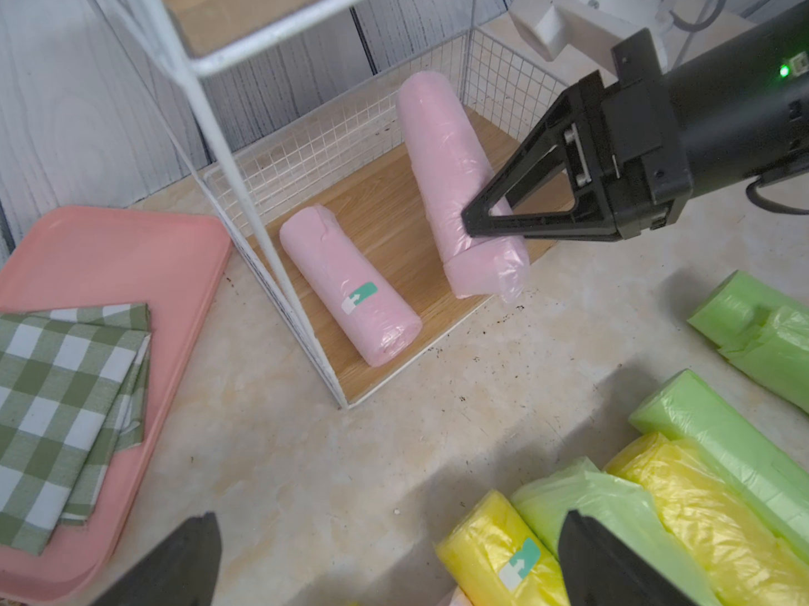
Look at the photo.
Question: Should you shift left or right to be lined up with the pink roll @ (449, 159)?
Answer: Going by the photo, right.

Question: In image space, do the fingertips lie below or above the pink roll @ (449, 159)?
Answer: In the photo, the fingertips are below the pink roll @ (449, 159).

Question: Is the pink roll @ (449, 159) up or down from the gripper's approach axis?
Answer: It's up.

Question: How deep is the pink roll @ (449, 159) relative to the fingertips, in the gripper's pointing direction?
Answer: Roughly 18.4 centimetres ahead of the tips.

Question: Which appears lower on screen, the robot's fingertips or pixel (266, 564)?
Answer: Pixel (266, 564) is lower in the 2D image.

